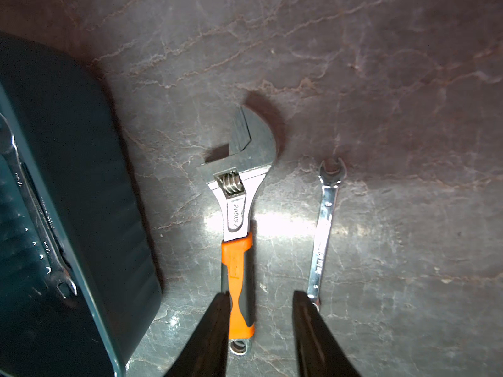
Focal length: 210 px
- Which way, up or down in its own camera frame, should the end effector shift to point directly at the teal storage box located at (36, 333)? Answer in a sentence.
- Move down in the image.
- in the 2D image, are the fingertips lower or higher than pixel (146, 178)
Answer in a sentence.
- In the 2D image, the fingertips appear lower than pixel (146, 178).
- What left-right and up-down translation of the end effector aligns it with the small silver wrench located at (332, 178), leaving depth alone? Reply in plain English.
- 1.8 in to the right and 1.2 in up, then it's aligned.
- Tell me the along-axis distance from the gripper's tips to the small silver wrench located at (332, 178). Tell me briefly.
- 2.5 in more.
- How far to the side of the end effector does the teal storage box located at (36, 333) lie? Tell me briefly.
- 8.5 in to the left, approximately.
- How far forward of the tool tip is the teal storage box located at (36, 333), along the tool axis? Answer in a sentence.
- The teal storage box located at (36, 333) is 2.3 in ahead.
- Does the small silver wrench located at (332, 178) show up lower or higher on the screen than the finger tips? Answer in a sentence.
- The small silver wrench located at (332, 178) is higher in the 2D image.
